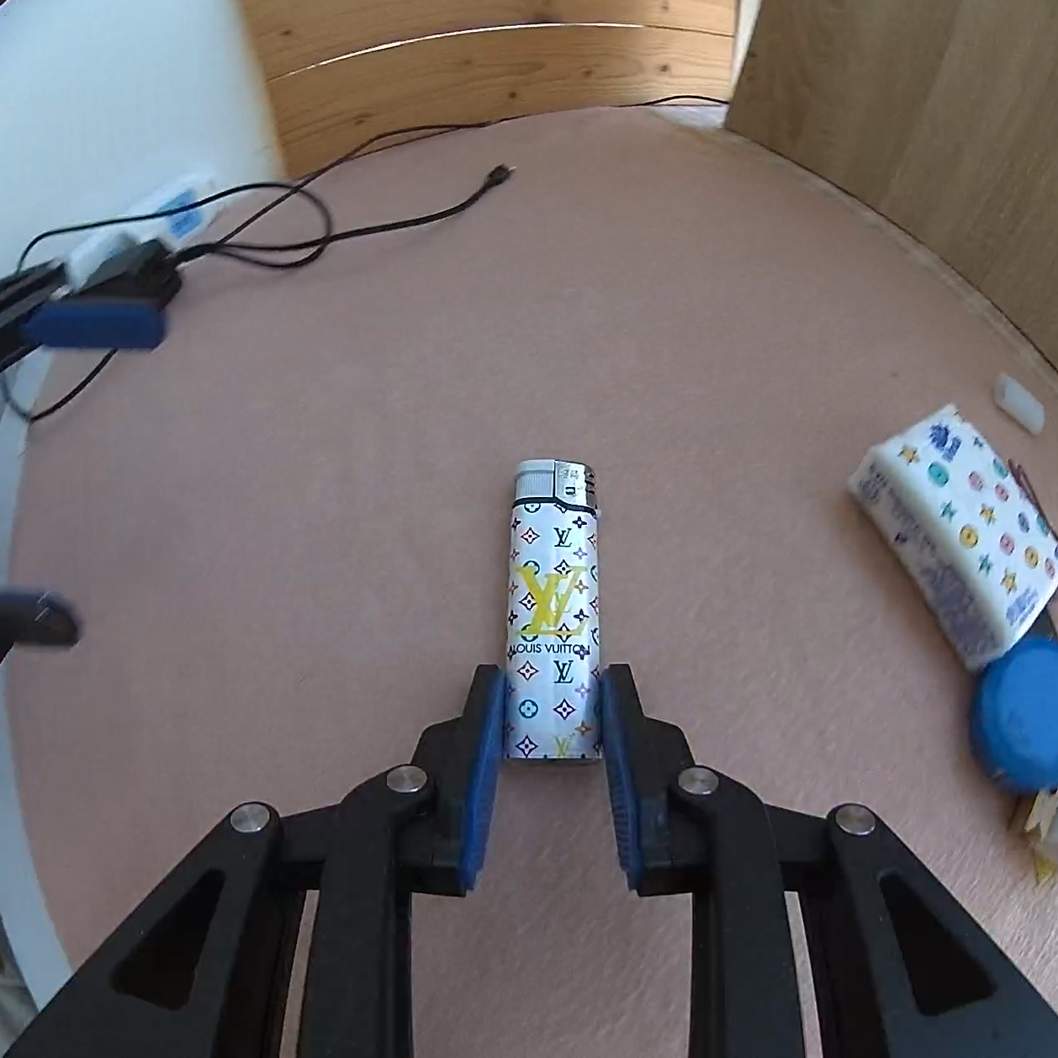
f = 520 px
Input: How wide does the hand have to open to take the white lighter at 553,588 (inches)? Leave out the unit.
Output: 0.9
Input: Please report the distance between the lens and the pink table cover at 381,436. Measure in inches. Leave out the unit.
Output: 6.7
